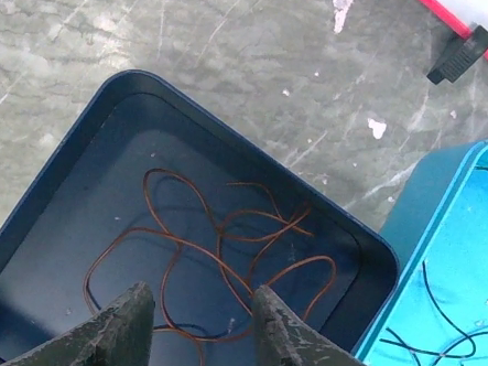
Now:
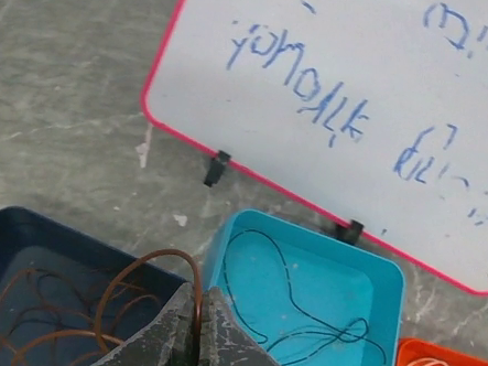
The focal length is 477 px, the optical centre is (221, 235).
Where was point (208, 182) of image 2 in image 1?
[437, 76]
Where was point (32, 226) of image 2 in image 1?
[159, 100]
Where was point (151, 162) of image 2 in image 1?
[351, 26]
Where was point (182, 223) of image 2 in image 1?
[377, 133]
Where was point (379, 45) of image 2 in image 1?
out of view
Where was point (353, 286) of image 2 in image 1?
out of view
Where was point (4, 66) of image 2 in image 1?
out of view
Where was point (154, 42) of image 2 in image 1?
out of view
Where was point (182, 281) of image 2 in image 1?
[373, 237]
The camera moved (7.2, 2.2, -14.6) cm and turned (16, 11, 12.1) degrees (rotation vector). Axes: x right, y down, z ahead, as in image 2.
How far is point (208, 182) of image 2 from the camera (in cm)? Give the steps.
Same point in image 1: (437, 76)
Lens distortion: small
With the camera's turn undone = (437, 76) rotated by (-16, -11, -12.1) degrees = (306, 192)
Disparity in x = 306 - 208 = 98 px
Pixels from centre = 306 - 221 = 85 px
Depth = (focal length * move right - pixels from centre * move ahead) / disparity = (477 * 7.2 - 85 * (-14.6)) / 98 = (3434.4 - (-1241)) / 98 = 4675.4 / 98 = 47.7 cm
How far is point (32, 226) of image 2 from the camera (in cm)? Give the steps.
Same point in image 1: (159, 100)
Lens distortion: small
With the camera's turn undone = (159, 100) rotated by (-16, -11, -12.1) degrees = (53, 259)
Disparity in y = 259 - 226 = 33 px
Pixels from centre = 259 - 235 = 24 px
Depth = (focal length * move down - pixels from centre * move ahead) / disparity = (477 * 2.2 - 24 * (-14.6)) / 33 = (1049.4 - (-350.4)) / 33 = 1399.8 / 33 = 42.4 cm
